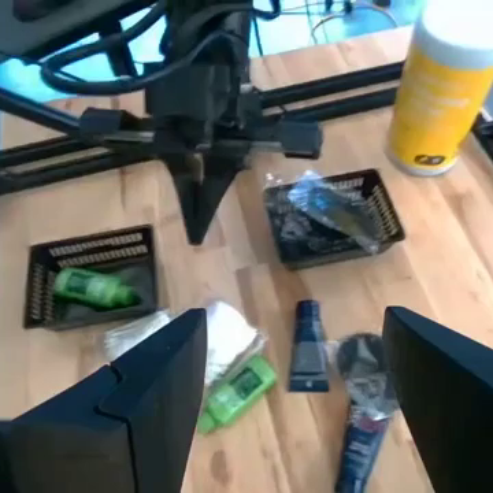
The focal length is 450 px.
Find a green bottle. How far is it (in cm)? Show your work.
Location: (238, 392)
Edge pixels: (222, 384), (245, 410)
Size in pixels = √((245 - 222)² + (410 - 384)²) = 35 px
Physical size ≈ 3.6 cm
Depth = focal length × physical size / size in pixels = 450 × 3.6 / 35 = 46.3 cm
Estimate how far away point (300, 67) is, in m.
0.765
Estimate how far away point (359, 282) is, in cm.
56.1
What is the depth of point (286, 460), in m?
0.462
